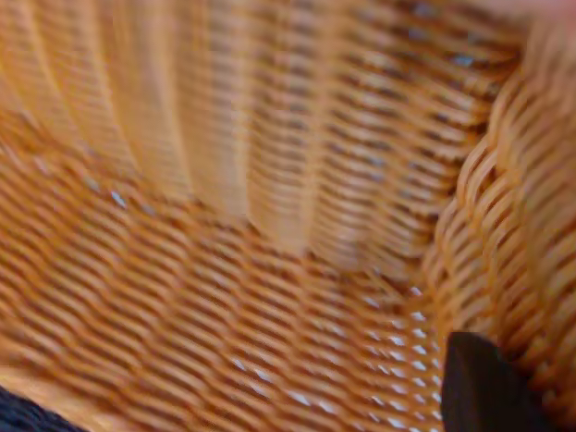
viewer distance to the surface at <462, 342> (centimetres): 11.7
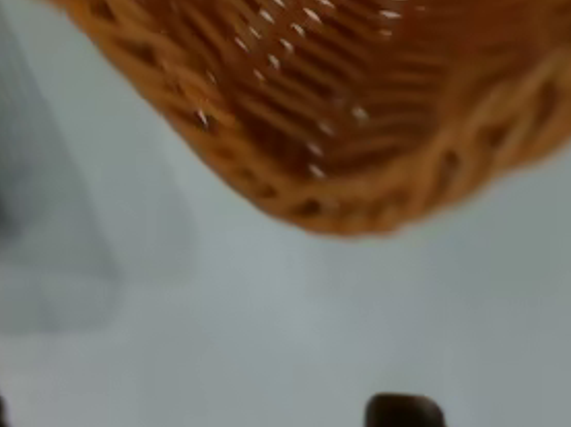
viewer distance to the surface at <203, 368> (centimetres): 46.6
